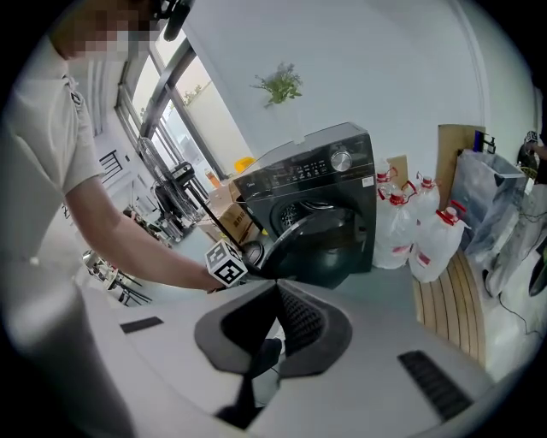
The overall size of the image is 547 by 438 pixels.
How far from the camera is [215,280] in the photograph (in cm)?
29.1

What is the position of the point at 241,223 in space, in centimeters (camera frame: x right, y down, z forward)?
(-45.1, 4.3, 167.6)

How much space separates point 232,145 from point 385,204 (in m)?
1.81

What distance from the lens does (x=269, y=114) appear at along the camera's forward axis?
91.5 cm

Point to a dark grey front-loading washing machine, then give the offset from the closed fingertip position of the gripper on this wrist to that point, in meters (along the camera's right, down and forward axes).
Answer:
(318, 175), offset (0.155, -0.208, 0.318)

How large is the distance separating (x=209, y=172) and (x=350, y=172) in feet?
6.10

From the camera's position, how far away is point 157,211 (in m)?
3.03

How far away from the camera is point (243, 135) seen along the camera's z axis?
112.6cm

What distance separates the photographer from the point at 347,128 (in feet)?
1.44

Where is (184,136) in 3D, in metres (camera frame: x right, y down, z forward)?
(-1.544, -1.419, 1.701)

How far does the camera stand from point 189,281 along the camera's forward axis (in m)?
0.26

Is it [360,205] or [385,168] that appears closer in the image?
[360,205]

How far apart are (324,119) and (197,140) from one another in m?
1.89

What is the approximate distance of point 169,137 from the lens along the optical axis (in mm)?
1813

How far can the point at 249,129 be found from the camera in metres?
1.06

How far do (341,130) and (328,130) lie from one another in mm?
166

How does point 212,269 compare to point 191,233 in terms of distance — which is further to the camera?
point 191,233

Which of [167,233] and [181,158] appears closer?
[181,158]
